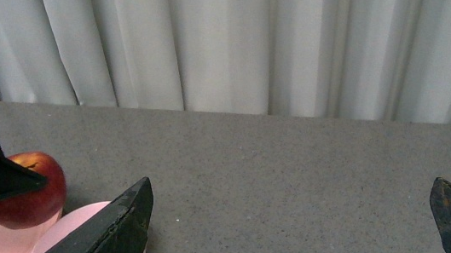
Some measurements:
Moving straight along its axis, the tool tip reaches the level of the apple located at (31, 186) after 16.7 centimetres.
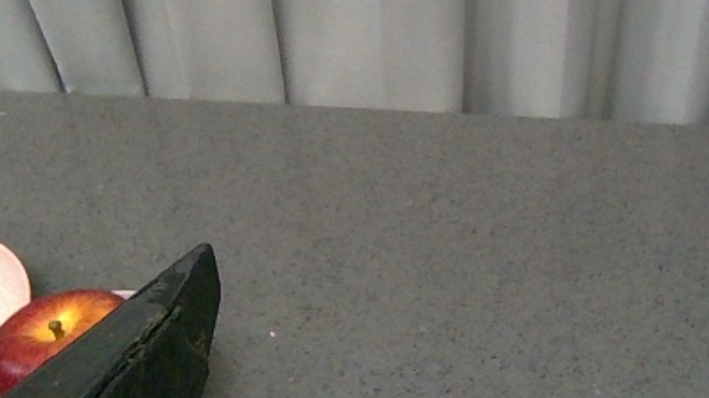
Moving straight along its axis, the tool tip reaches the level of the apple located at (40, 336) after 16.4 centimetres.
